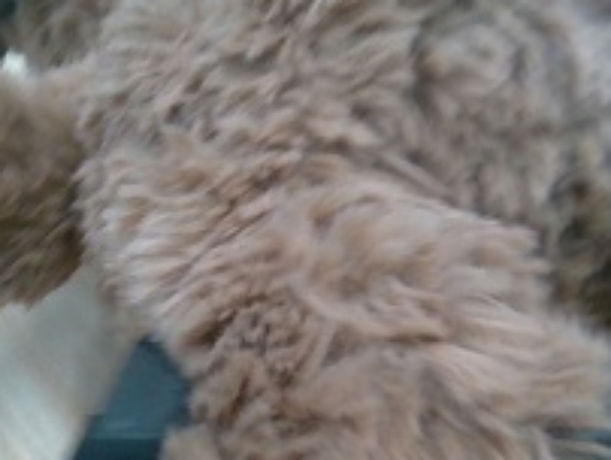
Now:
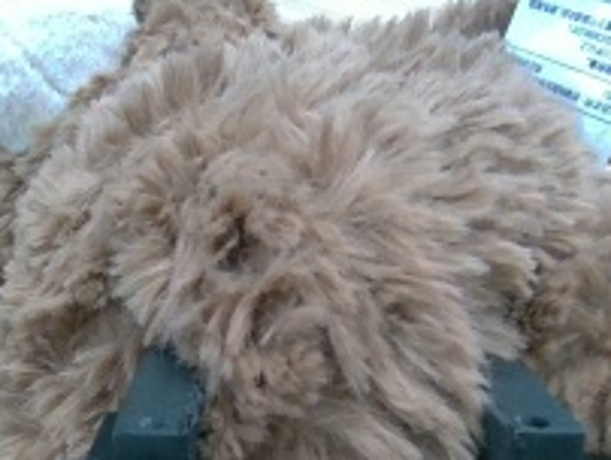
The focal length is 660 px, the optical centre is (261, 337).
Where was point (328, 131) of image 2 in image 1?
out of view
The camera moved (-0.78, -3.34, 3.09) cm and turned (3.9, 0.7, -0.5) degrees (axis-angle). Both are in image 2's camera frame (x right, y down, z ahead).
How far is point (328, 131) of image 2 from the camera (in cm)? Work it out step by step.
In image 1: out of view, so can't triangulate
Depth by eye ≈ 8.7 cm
